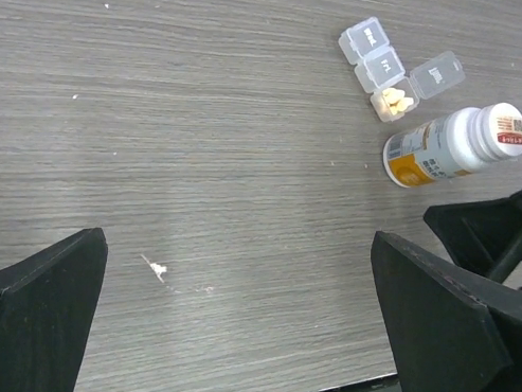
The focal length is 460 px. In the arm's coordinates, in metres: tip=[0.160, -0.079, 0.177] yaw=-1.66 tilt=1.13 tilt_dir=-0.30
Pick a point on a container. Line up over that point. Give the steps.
Container: at (362, 39)
Spot straight below the gripper: (134, 262)
Offset right in the image ≈ 0.177 m
Offset up in the image ≈ 0.189 m
Image right, in the arm's axes = (cos(yaw), sin(yaw)) = (cos(-1.66), sin(-1.66)) = (-0.089, -0.996)
Image up, in the arm's axes = (-sin(yaw), cos(yaw)) = (0.996, -0.089)
Move = offset right · image right + offset up · image up = 0.177 · (-0.089, -0.996) + 0.189 · (0.996, -0.089) = (0.172, -0.193) m
Target = tip + move = (0.160, -0.079) + (0.172, -0.193) = (0.332, -0.272) m
Distance to move = √(0.172² + (-0.193)²) = 0.259 m
Already lined up (within 0.02 m)? 0.259 ≥ 0.02, so no
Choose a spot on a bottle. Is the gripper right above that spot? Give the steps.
Bottle: at (474, 138)
Spot straight below the gripper: (134, 262)
Offset right in the image ≈ 0.214 m
Offset up in the image ≈ 0.086 m
Image right, in the arm's axes = (cos(yaw), sin(yaw)) = (cos(-1.66), sin(-1.66)) = (-0.089, -0.996)
Image up, in the arm's axes = (-sin(yaw), cos(yaw)) = (0.996, -0.089)
Move = offset right · image right + offset up · image up = 0.214 · (-0.089, -0.996) + 0.086 · (0.996, -0.089) = (0.067, -0.221) m
Target = tip + move = (0.160, -0.079) + (0.067, -0.221) = (0.227, -0.300) m
Distance to move = √(0.067² + (-0.221)²) = 0.231 m
Lined up (within 0.02 m)? 0.231 ≥ 0.02, so no
